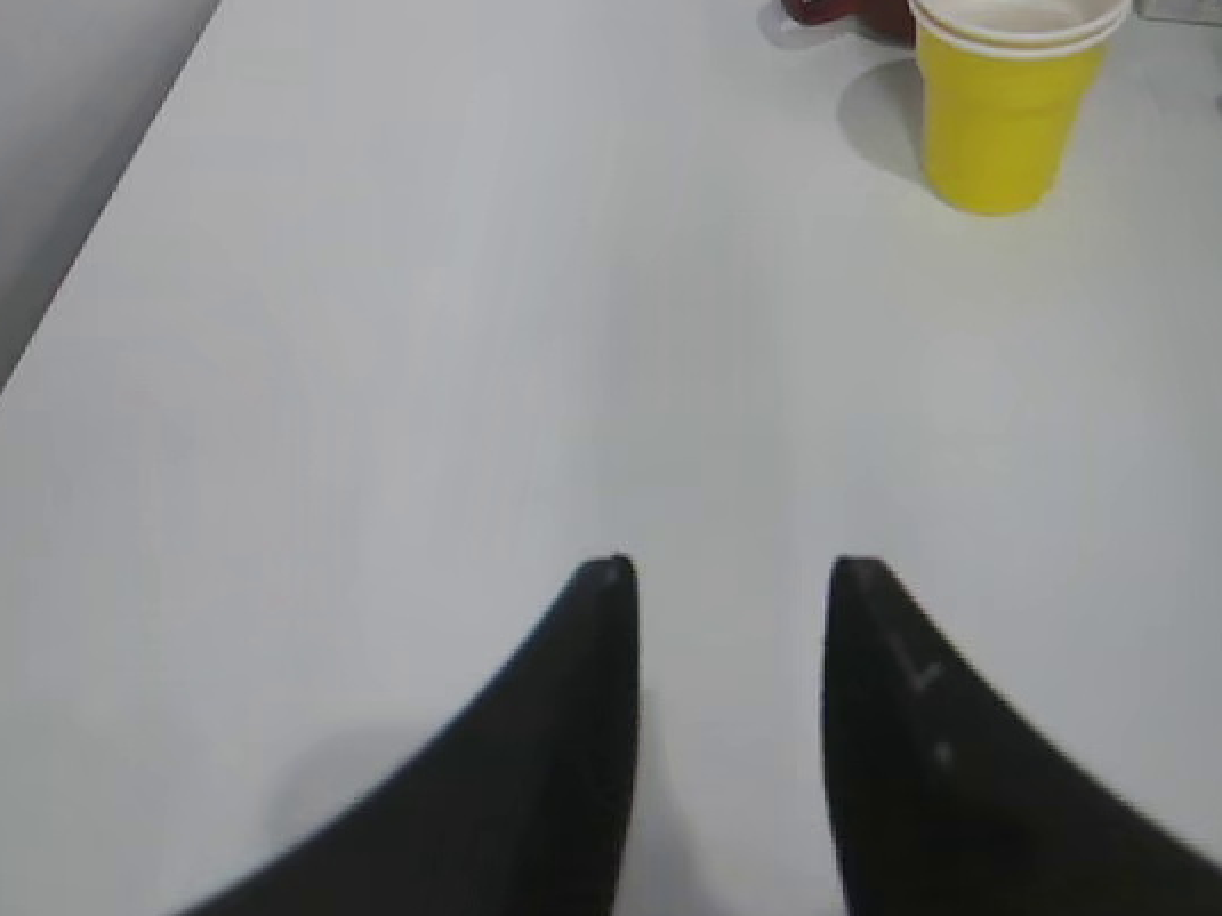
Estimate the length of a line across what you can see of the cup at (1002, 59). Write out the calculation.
Actual span ≈ 6.2 cm
Endpoints: (913, 20), (1085, 95)
Apparent span = √((1085 - 913)² + (95 - 20)²) = 188 px
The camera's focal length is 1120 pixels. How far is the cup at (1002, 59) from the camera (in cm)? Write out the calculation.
Depth = focal length × actual span / apparent span = 1120 × 6.2 / 188 = 36.9 cm
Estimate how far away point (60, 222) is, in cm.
48.5
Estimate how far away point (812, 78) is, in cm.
47.1
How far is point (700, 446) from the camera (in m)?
0.34
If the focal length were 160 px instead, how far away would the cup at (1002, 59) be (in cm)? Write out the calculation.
Depth = focal length × actual span / apparent span = 160 × 6.2 / 188 = 5.3 cm
